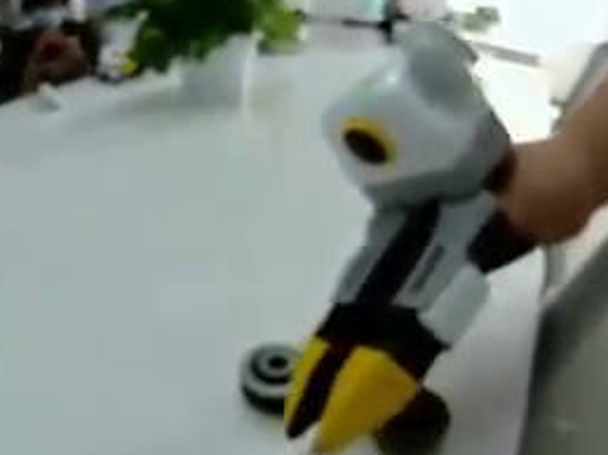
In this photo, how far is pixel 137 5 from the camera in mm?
810

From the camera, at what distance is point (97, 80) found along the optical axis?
1.259 metres

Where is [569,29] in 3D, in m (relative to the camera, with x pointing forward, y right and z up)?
(4.195, 2.610, 2.045)

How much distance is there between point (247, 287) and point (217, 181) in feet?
0.726

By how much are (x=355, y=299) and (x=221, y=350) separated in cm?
10.9

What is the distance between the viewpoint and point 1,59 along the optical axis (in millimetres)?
1690

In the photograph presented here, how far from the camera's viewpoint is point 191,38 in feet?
2.711

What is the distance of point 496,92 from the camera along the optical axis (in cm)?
115.0

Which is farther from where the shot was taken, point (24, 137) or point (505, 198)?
point (24, 137)

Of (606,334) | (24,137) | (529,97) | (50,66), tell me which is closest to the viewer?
(606,334)

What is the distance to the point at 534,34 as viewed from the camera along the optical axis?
14.278ft

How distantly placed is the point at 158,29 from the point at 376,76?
736 millimetres

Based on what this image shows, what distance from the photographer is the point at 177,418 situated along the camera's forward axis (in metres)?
0.251

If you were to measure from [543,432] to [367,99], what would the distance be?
235 millimetres

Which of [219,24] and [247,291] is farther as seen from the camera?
[219,24]

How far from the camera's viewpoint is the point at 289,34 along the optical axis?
2.954ft

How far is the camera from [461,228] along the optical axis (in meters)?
0.214

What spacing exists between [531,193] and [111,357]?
0.861ft

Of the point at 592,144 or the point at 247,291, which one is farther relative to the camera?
the point at 247,291

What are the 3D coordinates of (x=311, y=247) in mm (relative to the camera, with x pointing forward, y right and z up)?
(422, 6, -17)

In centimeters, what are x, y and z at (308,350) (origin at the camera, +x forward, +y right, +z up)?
(23.6, 0.2, -5.9)

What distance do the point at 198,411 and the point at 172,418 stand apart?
0.049 ft

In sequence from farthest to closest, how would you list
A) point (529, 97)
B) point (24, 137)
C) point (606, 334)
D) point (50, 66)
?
point (50, 66), point (529, 97), point (24, 137), point (606, 334)
